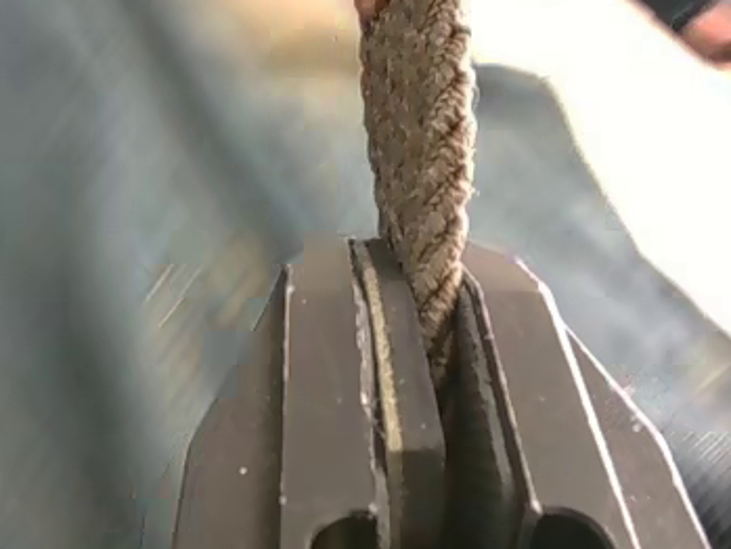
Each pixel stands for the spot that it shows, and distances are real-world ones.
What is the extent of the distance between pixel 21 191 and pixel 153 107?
6.7 centimetres

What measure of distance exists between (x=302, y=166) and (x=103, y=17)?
0.090 m

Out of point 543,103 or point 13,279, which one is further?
point 543,103

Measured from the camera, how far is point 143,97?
26.5cm

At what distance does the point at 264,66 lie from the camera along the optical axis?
327mm

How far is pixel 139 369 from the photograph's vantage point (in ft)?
0.625

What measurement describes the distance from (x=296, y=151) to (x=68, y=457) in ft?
0.505

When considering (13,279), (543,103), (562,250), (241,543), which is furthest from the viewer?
(543,103)

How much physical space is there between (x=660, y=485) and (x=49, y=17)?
0.265 m

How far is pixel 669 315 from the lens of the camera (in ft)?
1.180

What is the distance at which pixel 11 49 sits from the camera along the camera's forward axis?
24.7 cm

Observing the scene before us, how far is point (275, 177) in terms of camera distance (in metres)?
0.274

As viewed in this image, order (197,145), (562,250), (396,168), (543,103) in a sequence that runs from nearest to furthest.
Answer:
(396,168) < (197,145) < (562,250) < (543,103)

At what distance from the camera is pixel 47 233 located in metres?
0.205

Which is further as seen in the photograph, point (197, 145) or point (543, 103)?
point (543, 103)

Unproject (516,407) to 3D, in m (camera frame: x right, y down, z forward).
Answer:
(0.011, 0.010, 0.063)

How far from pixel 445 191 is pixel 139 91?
0.216 metres

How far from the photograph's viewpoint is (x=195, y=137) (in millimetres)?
266

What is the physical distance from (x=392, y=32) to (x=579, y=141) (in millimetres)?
395

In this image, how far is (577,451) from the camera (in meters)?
0.061

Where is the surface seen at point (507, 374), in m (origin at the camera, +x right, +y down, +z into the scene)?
(0.011, 0.008, 0.066)

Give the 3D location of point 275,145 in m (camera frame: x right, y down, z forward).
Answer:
(-0.032, -0.045, 0.289)

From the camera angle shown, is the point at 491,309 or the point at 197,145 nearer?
the point at 491,309
